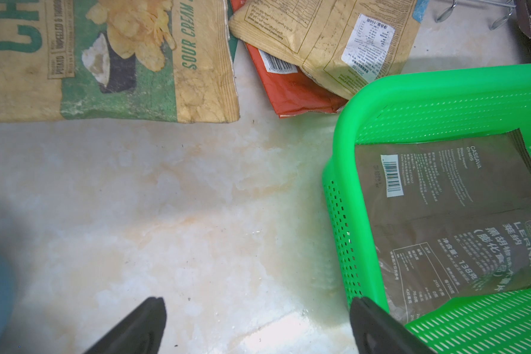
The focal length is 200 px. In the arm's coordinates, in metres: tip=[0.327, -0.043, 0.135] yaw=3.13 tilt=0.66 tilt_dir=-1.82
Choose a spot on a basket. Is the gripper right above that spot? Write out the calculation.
Basket: at (460, 103)
Where the gripper would land: (230, 258)
Gap right in the image ≈ 0.213 m
Gap up in the image ≈ 0.142 m
Image right, in the arm's axes = (cos(yaw), sin(yaw)) = (cos(3.13), sin(3.13)) = (-1.000, 0.012)
Image up, in the arm's axes = (-sin(yaw), cos(yaw)) = (-0.012, -1.000)
Move = gap right × image right + gap up × image up = 0.213 × (-1.000, 0.012) + 0.142 × (-0.012, -1.000) = (-0.215, -0.139) m
Goal = tip + move = (0.327, -0.043) + (-0.215, -0.139) = (0.112, -0.182) m
Length of the move = √((-0.215)² + (-0.139)²) = 0.256 m
Lined up (within 0.02 m)? 0.256 ≥ 0.02, so no
